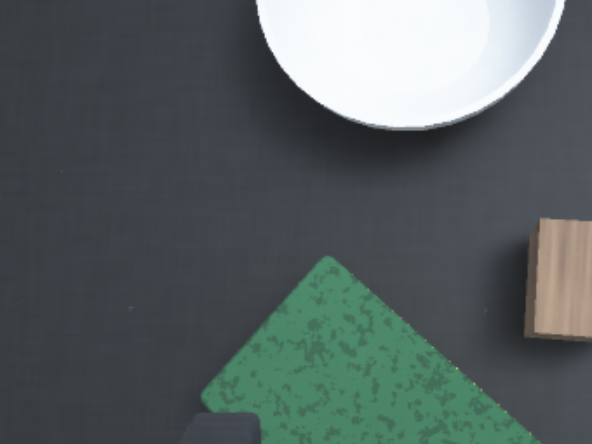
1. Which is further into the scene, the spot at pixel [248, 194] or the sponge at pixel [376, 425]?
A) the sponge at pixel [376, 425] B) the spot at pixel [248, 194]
B
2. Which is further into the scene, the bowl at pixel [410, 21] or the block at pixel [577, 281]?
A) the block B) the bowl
B
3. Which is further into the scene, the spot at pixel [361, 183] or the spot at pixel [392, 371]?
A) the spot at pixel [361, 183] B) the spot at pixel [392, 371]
A
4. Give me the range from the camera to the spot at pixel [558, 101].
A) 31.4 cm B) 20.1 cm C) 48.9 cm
A
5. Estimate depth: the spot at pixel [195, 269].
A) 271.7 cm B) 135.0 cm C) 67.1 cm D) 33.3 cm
D
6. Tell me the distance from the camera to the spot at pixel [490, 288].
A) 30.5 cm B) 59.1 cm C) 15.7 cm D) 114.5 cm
A
